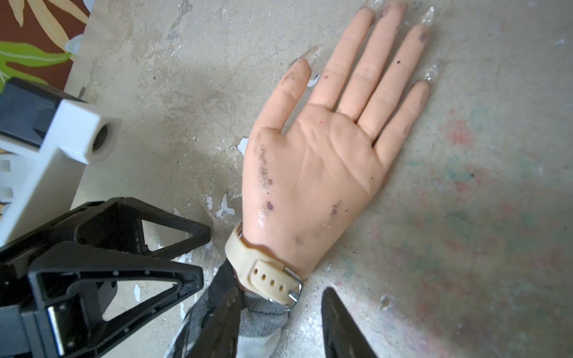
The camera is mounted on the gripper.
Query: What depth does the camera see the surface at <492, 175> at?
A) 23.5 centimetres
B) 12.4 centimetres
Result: B) 12.4 centimetres
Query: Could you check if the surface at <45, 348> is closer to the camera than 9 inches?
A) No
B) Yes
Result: B) Yes
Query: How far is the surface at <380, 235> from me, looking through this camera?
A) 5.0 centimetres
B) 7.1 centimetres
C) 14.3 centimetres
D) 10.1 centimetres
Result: C) 14.3 centimetres
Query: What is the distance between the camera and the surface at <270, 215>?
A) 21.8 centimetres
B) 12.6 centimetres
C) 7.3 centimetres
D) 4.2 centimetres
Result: B) 12.6 centimetres
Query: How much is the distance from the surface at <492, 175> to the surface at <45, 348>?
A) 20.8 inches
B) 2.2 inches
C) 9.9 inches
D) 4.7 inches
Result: C) 9.9 inches
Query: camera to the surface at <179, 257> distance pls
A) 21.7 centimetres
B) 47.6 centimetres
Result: A) 21.7 centimetres
